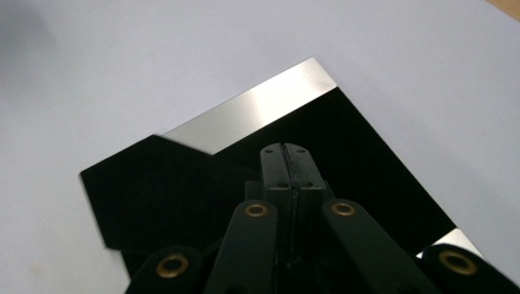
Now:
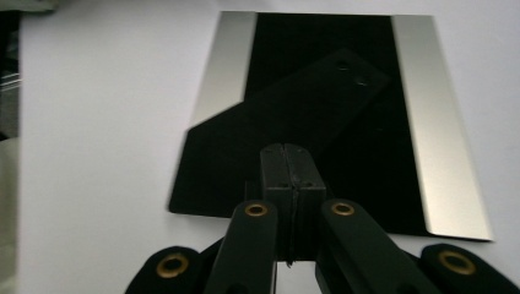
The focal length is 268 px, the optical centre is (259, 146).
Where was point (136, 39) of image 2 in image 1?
out of view
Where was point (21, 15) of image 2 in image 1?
out of view
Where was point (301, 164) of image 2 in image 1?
on the gripper
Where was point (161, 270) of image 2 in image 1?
on the gripper
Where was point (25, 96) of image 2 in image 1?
out of view
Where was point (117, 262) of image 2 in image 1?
out of view
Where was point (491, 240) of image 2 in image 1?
out of view
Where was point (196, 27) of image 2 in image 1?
out of view
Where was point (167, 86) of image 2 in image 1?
out of view
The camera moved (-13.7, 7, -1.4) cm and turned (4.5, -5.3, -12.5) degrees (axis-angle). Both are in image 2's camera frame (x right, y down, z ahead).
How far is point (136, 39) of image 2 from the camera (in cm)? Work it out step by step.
Same point in image 1: out of view, so can't triangulate
Depth by eye: about 20.1 cm
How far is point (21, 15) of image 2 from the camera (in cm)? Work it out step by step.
Same point in image 1: out of view, so can't triangulate
Depth by eye: about 21.7 cm
